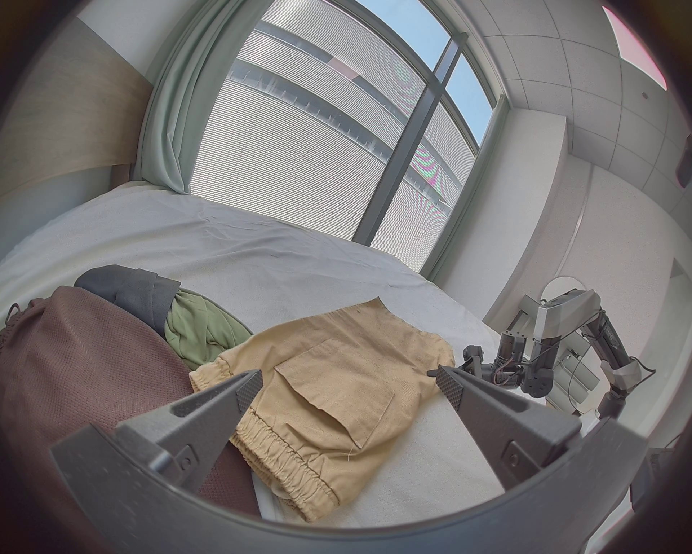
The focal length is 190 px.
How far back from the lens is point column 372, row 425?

16.2 centimeters

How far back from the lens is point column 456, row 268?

192.3 centimeters

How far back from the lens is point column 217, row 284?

29.6 centimeters

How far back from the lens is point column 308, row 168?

108.6 centimeters

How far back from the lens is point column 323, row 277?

55.0 centimeters

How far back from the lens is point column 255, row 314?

28.5 centimeters

